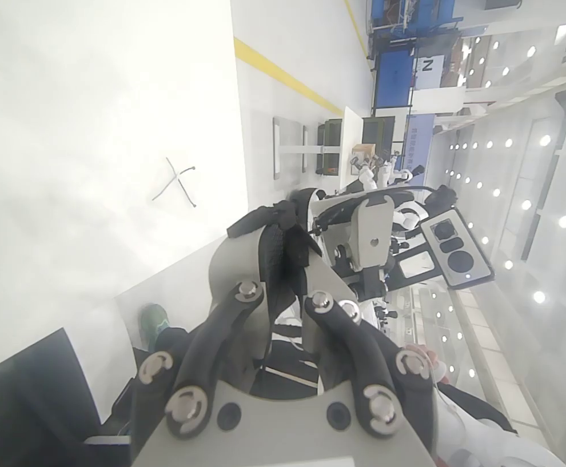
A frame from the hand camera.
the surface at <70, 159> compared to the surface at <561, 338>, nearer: the surface at <70, 159>
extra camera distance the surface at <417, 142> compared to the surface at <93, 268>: 17 feet
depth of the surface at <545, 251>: 14 feet
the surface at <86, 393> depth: 2 feet
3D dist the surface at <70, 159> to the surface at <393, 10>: 20 feet
